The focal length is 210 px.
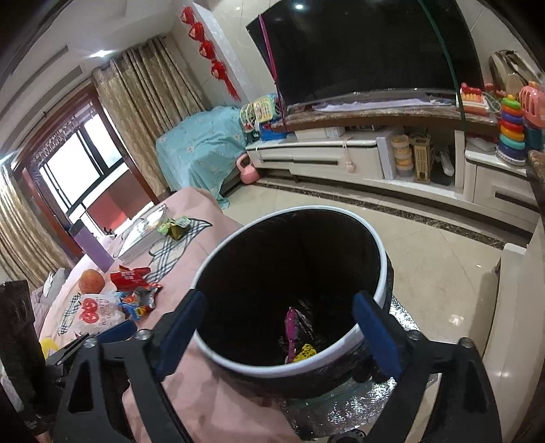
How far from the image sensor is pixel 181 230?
1.309 ft

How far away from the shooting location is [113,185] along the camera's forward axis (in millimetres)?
2918

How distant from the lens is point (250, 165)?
5.819ft

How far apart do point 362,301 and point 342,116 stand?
3.262 ft

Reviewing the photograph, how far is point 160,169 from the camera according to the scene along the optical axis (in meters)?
2.164

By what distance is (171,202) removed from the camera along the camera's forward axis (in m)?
0.648

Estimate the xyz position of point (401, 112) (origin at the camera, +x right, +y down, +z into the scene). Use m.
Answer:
(0.490, -0.478, 0.619)

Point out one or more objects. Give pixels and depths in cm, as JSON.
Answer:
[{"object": "bin", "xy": [381, 272], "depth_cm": 14.5}, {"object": "floor tiles", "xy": [442, 258], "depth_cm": 59.3}]

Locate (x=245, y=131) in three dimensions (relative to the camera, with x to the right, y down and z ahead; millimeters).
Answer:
(-275, -884, 1636)

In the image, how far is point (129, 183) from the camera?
3116 mm

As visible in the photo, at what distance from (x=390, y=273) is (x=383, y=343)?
0.109 metres

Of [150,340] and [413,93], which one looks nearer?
[150,340]

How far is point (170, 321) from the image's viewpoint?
0.077 m

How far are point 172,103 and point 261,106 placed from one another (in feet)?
4.820

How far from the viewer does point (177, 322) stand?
3.07 inches

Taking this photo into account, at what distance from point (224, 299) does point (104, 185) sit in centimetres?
418.7

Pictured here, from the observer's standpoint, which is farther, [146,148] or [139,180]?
[139,180]

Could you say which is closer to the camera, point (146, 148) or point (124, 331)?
point (124, 331)
